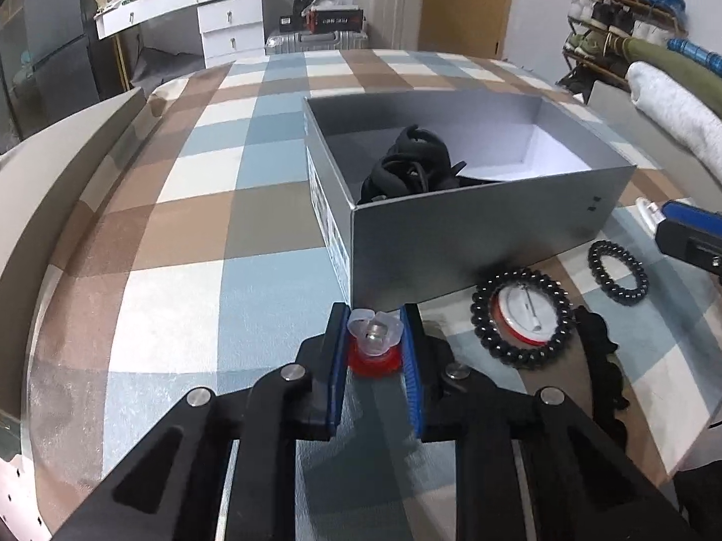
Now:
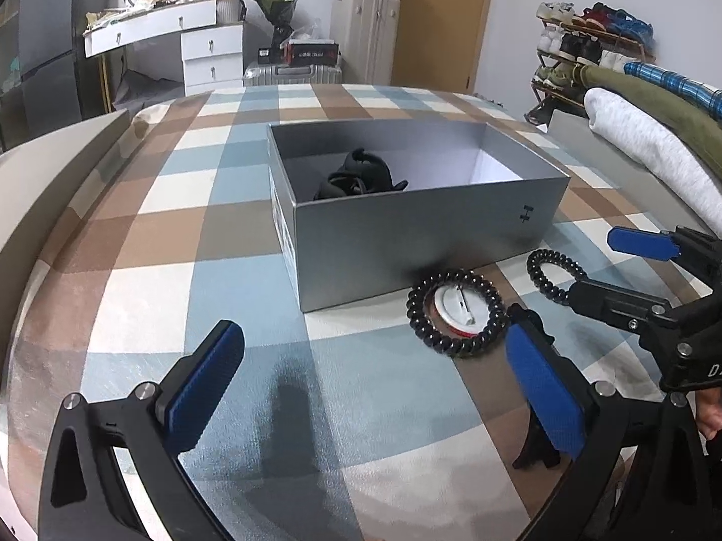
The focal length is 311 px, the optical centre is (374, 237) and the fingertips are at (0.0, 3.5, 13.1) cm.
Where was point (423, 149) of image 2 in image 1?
[475, 124]
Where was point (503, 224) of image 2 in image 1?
[572, 217]
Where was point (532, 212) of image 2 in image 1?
[598, 202]
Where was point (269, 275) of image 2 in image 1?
[312, 273]
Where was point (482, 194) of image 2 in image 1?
[554, 186]
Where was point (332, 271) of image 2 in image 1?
[390, 274]
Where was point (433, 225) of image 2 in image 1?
[502, 221]
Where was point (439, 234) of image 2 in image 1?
[507, 231]
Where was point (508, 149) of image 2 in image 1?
[565, 127]
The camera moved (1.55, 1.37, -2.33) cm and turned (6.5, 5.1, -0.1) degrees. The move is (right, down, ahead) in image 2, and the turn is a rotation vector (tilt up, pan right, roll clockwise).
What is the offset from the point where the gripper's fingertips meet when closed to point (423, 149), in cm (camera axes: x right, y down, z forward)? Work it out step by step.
Match in image 1: (475, 124)
Lens distortion: too large to triangulate
Depth ≈ 23.7 cm
Right of the camera ≈ 3.9 cm
Down from the camera ≈ -6.9 cm
Offset = (right, down, depth) - fingertips = (3.9, -6.9, 23.7) - (0.0, 3.5, 13.1) = (3.9, -10.4, 10.6) cm
Between the fingers? no
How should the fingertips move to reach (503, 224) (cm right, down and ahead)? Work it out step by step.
Match in image 1: (572, 217)
Lens distortion: too large to triangulate
Depth ≈ 17.5 cm
Right of the camera ≈ 7.8 cm
Down from the camera ≈ -0.8 cm
Offset = (right, down, depth) - fingertips = (7.8, -0.8, 17.5) - (0.0, 3.5, 13.1) = (7.8, -4.3, 4.4) cm
Between the fingers? no
